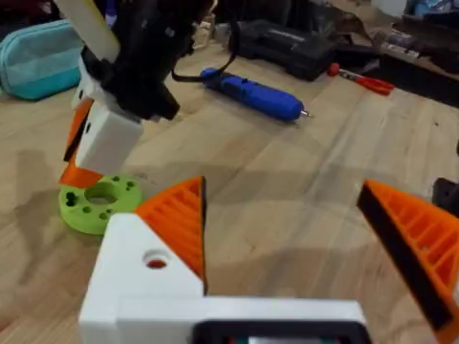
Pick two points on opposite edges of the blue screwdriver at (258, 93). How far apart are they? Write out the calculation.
Physical size ~ 4.5 cm
Opposite edges: (253, 107), (263, 85)
Size in pixels = sqrt((263 - 253)**2 + (107 - 85)**2) = 24 px
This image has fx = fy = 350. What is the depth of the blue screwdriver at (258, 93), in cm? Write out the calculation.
Depth = focal length * physical size / size in pixels = 350 * 4.5 / 24 = 65.6 cm
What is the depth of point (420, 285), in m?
0.12
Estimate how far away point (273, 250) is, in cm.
38.1
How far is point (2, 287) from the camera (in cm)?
29.9
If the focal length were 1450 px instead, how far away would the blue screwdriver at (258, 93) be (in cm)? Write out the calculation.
Depth = focal length * physical size / size in pixels = 1450 * 4.5 / 24 = 271.9 cm
